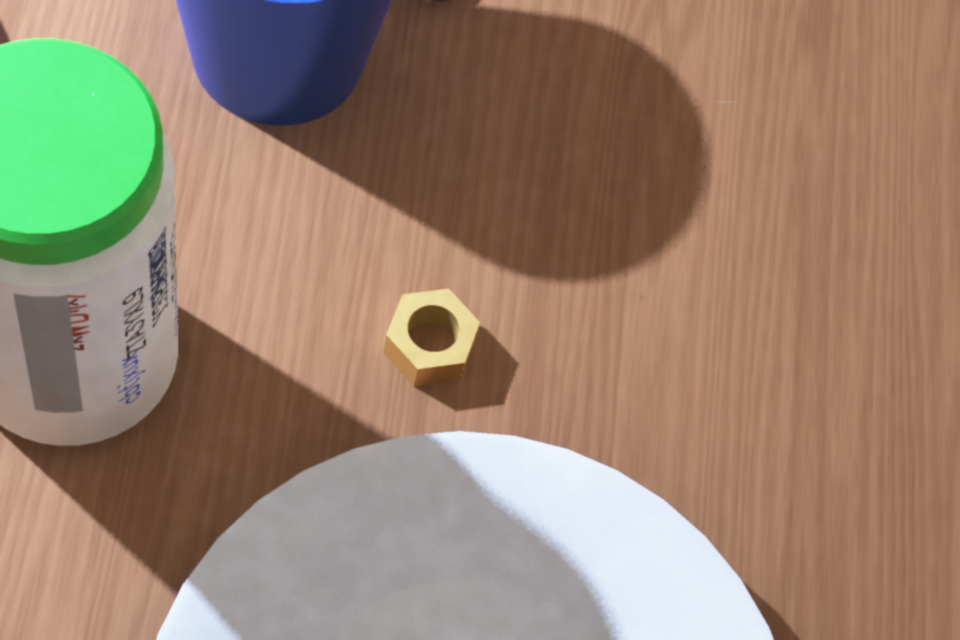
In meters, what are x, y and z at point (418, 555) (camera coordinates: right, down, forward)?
(-0.018, 0.070, 0.591)

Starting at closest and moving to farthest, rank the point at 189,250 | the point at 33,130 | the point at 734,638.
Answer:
1. the point at 33,130
2. the point at 734,638
3. the point at 189,250

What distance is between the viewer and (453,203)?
653 mm

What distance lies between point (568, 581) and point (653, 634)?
2.9cm

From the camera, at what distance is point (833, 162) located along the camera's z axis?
67.9 cm

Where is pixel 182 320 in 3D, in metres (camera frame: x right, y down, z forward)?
(-0.093, 0.000, 0.623)

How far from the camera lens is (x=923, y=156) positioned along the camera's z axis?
684 mm

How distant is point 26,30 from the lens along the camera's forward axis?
662 mm

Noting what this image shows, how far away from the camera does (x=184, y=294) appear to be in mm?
627

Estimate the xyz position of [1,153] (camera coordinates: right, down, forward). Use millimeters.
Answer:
(-118, -41, 492)

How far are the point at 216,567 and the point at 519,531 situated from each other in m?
0.091

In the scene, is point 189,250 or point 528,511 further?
point 189,250

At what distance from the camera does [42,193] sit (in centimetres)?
48.9

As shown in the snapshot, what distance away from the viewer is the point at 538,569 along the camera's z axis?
1.950 feet

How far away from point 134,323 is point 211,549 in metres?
0.073

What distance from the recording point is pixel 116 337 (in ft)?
1.770

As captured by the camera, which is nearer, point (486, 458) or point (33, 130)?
point (33, 130)

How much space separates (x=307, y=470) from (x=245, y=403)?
0.136 ft

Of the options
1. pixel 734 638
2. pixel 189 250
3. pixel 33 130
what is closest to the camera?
pixel 33 130

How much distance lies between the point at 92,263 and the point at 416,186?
0.174 meters

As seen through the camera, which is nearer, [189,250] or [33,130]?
[33,130]

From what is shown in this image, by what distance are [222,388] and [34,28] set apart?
0.474 ft

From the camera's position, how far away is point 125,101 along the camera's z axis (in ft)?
1.650
